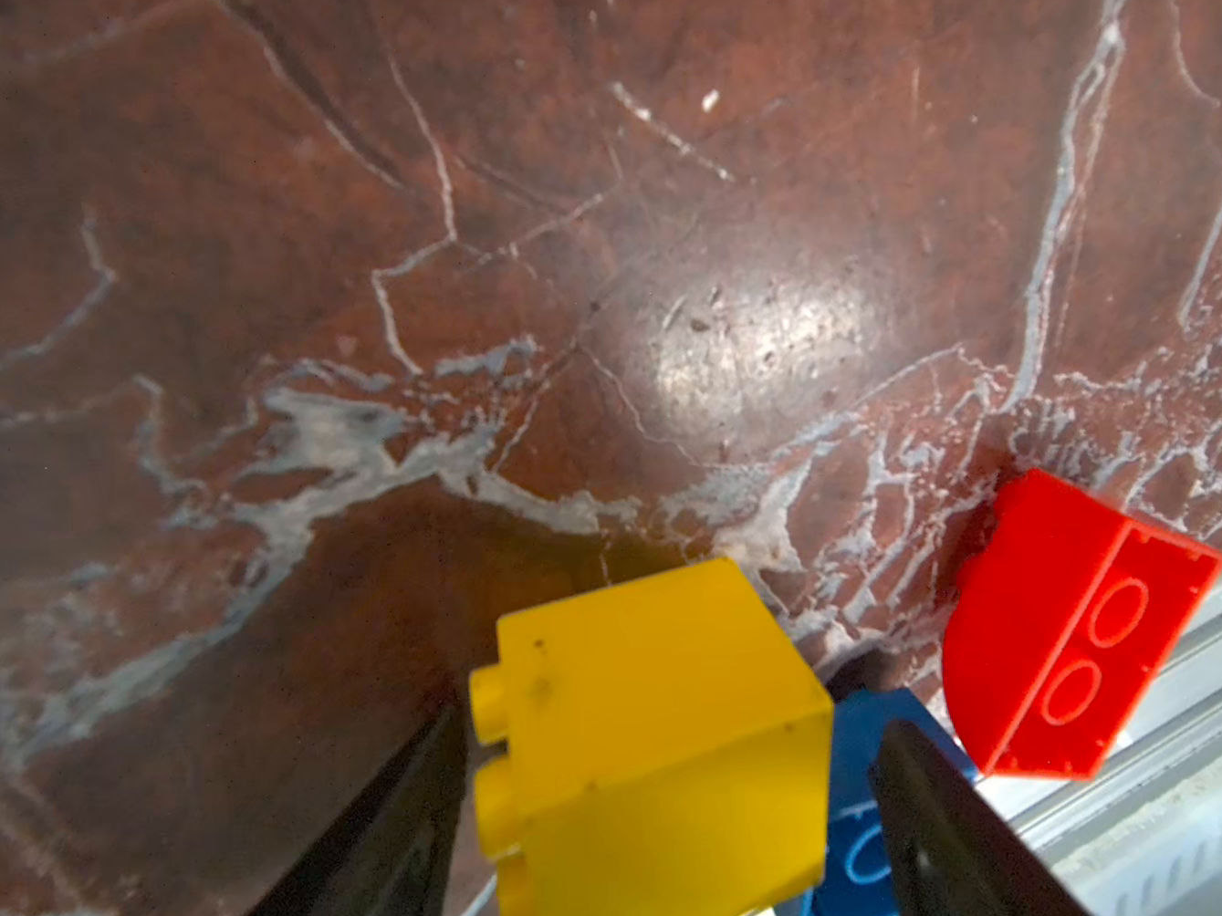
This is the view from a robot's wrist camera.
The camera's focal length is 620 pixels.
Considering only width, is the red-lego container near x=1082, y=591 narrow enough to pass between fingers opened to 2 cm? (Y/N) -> N
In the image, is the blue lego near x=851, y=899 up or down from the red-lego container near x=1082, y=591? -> down
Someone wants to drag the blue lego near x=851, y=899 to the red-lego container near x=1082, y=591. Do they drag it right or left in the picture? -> right
